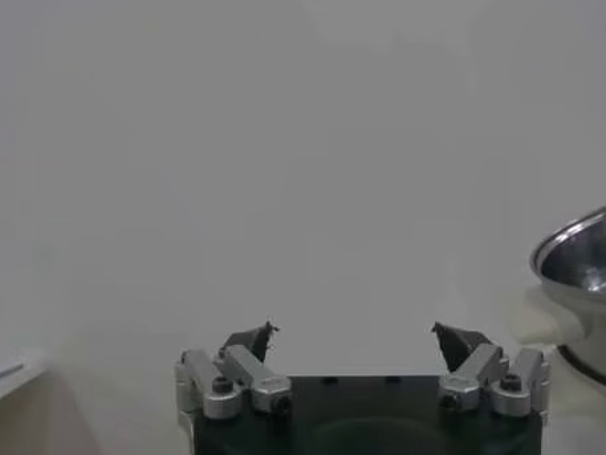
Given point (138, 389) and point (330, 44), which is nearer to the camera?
point (330, 44)

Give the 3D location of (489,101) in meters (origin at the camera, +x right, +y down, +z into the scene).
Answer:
(0.264, -0.177, 0.605)

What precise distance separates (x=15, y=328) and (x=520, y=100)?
2.706 ft

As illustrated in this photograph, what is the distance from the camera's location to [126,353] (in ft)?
2.255

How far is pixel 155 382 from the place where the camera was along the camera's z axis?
0.692 meters

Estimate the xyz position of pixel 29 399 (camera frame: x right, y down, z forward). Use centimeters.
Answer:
(-43.1, 27.3, 70.7)

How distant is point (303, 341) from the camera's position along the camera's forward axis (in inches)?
26.39

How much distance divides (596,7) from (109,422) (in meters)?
0.950

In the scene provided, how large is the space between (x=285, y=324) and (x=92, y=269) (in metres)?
0.301

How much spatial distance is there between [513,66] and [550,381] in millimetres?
444

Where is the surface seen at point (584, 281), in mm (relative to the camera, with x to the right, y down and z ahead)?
(280, 54, 416)

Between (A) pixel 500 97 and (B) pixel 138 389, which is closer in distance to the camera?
(A) pixel 500 97

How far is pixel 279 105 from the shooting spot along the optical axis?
2.047ft

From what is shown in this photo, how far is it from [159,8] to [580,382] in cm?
65.7

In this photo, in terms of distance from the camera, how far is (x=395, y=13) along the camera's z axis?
0.600 metres

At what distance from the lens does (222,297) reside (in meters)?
0.667

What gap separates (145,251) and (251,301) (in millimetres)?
174

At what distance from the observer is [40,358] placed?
69.5 centimetres

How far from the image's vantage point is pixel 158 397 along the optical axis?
695mm

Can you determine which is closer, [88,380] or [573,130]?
[573,130]

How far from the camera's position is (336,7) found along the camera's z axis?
0.604 metres
